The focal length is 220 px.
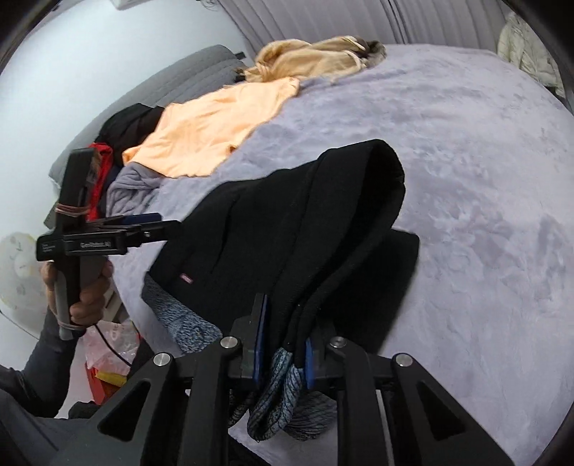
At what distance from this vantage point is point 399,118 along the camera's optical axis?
30.6 centimetres

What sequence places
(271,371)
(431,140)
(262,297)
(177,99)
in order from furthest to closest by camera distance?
(177,99)
(431,140)
(262,297)
(271,371)

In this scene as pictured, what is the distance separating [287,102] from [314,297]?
639mm

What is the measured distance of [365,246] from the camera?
0.339 ft

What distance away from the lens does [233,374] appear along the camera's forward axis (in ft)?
0.215

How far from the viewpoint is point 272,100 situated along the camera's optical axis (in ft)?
1.999

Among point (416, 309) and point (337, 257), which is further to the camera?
point (416, 309)

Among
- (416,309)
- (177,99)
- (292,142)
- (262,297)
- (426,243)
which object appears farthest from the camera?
(177,99)

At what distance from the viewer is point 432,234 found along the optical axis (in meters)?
0.175

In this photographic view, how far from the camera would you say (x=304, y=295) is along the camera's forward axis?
0.100 m

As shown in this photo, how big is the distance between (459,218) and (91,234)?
0.345 m

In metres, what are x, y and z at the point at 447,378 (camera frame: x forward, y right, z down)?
(0.100, 0.118, 0.096)

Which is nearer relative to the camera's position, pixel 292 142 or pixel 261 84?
pixel 292 142

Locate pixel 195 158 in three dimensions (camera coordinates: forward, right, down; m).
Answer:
(0.597, -0.260, -0.258)

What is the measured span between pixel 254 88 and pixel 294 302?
31.35 inches

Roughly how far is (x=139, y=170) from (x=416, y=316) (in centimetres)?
82.5

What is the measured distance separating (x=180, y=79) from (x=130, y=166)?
950 millimetres

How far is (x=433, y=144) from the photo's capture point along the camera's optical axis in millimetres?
240

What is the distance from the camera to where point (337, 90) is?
479 mm

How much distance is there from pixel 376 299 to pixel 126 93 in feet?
5.160

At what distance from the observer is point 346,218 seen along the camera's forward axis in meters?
0.105

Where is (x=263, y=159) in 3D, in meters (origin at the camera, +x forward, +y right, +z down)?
(0.413, -0.034, -0.168)

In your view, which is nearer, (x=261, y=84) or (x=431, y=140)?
(x=431, y=140)
